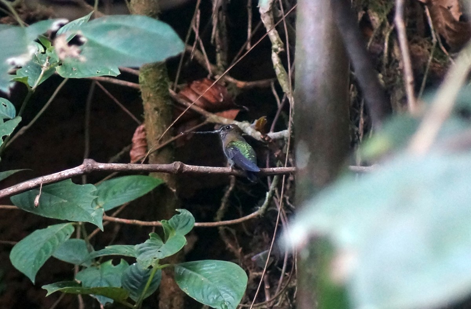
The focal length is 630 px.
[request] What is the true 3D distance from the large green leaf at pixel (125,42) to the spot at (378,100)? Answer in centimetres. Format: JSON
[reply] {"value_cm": 19.5}
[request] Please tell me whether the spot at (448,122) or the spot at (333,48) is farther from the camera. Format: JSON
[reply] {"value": "spot at (333,48)"}
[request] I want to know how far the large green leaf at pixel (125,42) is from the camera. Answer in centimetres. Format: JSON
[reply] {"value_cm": 47.8}
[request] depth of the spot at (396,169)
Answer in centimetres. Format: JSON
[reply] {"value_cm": 41.8}
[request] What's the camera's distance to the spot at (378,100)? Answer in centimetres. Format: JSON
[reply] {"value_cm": 46.4}
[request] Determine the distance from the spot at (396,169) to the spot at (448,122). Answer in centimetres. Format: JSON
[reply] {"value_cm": 4.7}
